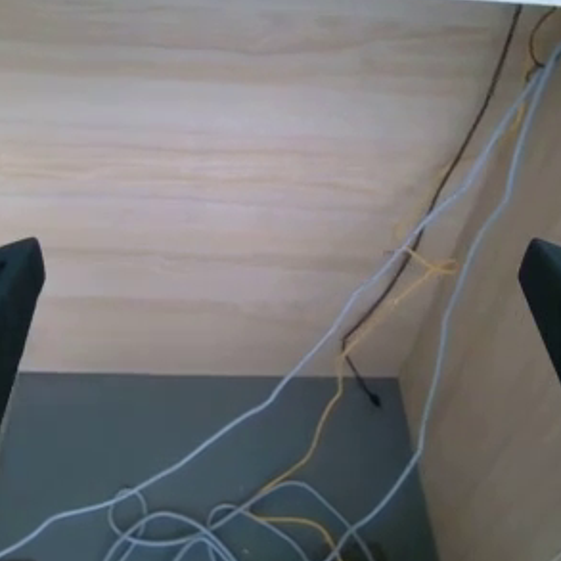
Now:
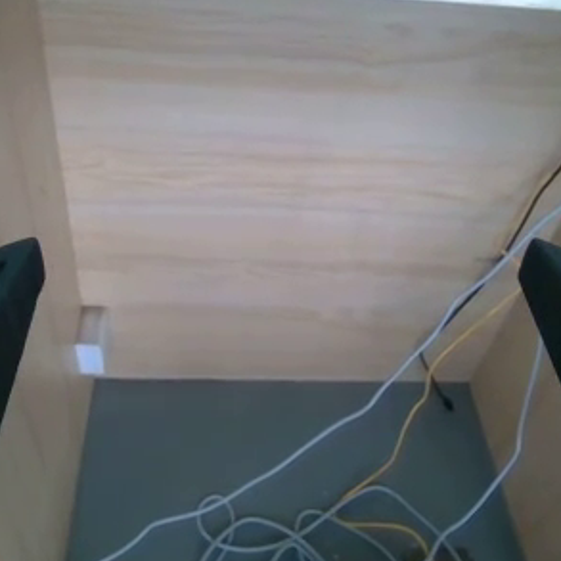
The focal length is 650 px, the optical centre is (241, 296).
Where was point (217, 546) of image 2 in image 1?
[125, 540]
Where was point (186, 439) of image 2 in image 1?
[105, 432]
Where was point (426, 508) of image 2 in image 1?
[339, 503]
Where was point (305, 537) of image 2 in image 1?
[215, 531]
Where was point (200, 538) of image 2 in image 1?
[108, 532]
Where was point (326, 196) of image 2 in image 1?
[225, 187]
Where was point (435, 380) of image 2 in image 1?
[359, 375]
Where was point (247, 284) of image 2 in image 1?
[159, 276]
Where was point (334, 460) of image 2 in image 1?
[252, 454]
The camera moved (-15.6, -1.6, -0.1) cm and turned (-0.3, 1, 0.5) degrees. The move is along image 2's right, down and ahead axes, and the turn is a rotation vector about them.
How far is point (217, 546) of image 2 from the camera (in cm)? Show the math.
In image 1: (125, 540)
Lens distortion: small
Corrected for the turn = (125, 540) rotated by (0.3, -1, -0.5) degrees = (116, 538)
Parallax in x = 116 - 217 = -101 px
Pixels from centre = 116 - 241 = -125 px
Depth = (focal length * move right - pixels from centre * move ahead) / parallax = (650 * (-15.6) - (-125) * (-0.1)) / (-101) = (-10140 - 12.5) / (-101) = -10152.5 / (-101) = 100.5 cm
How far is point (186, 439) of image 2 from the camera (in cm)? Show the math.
In image 1: (105, 432)
Lens distortion: small
Corrected for the turn = (105, 432) rotated by (0.3, -1, -0.5) degrees = (94, 430)
Parallax in x = 94 - 186 = -92 px
Pixels from centre = 94 - 241 = -147 px
Depth = (focal length * move right - pixels from centre * move ahead) / parallax = (650 * (-15.6) - (-147) * (-0.1)) / (-92) = (-10140 - 14.7) / (-92) = -10154.7 / (-92) = 110.4 cm
